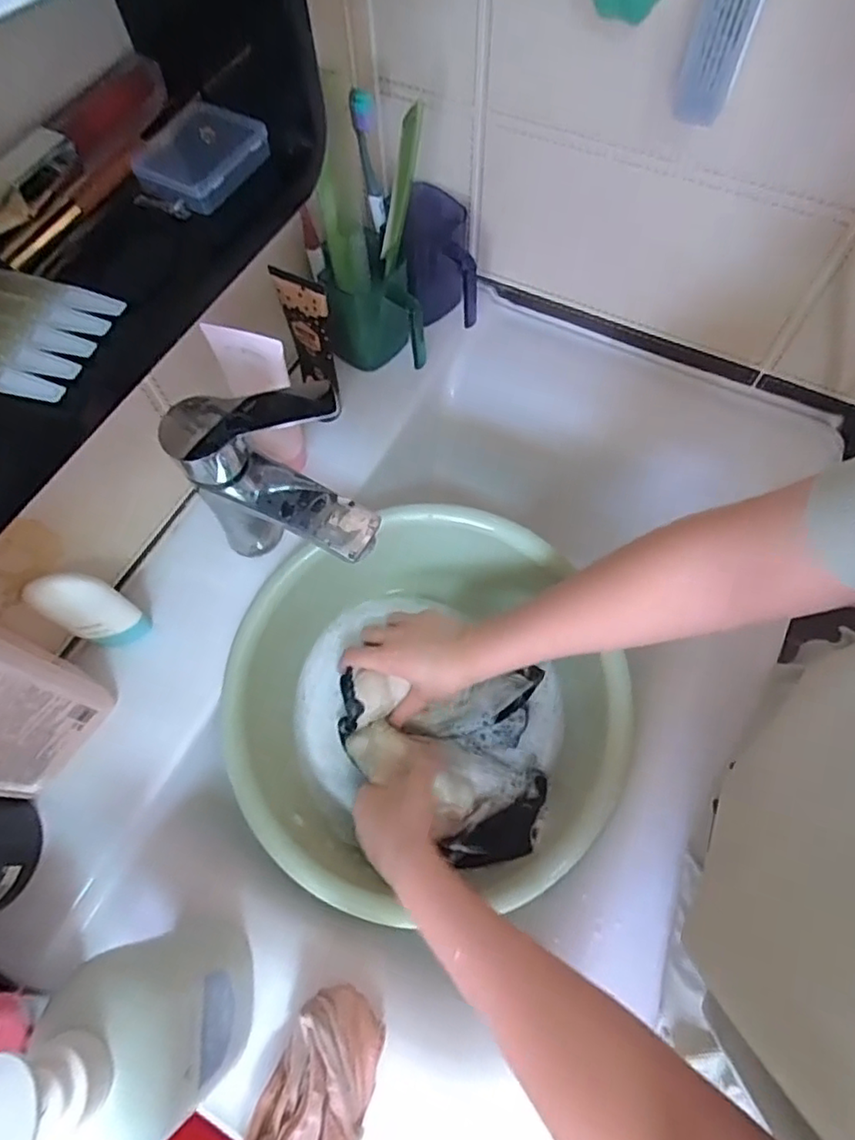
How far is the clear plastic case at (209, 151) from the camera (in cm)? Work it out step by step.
Edges: (157, 207), (248, 116)
Physical span ≈ 6.4 cm
Span in the image = √((248 - 157)² + (207 - 116)²) = 129 px
Focal length ≈ 620 px
Distance from the camera = focal length · physical span / span in the image = 620 · 6.4 / 129 = 30.8 cm
